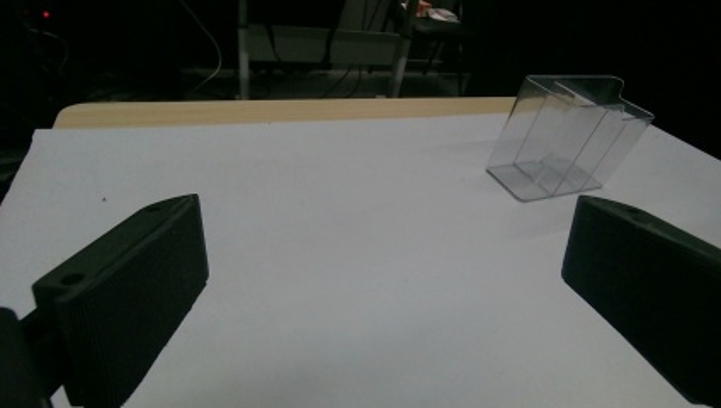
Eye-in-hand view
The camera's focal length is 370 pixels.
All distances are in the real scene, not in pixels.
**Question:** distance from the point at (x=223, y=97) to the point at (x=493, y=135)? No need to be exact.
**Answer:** 155 centimeters

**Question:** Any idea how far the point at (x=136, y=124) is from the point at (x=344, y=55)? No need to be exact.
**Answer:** 143 centimeters

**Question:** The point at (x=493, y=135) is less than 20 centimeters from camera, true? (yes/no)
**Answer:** No

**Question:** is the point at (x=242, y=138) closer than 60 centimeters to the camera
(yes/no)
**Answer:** Yes

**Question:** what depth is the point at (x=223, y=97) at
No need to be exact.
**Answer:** 172 centimeters

